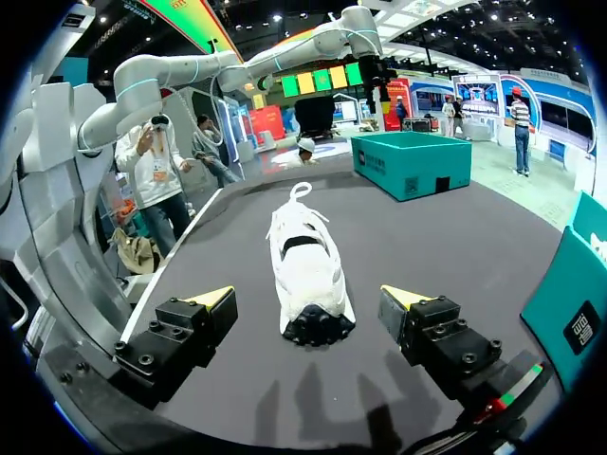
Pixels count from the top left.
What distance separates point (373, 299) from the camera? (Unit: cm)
24.9 cm
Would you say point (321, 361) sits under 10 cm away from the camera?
No
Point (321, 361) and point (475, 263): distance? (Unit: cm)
28.3 cm
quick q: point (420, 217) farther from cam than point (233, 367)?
Yes
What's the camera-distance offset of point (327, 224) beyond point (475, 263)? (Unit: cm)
21.3 cm
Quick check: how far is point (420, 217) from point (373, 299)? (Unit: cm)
24.8 cm
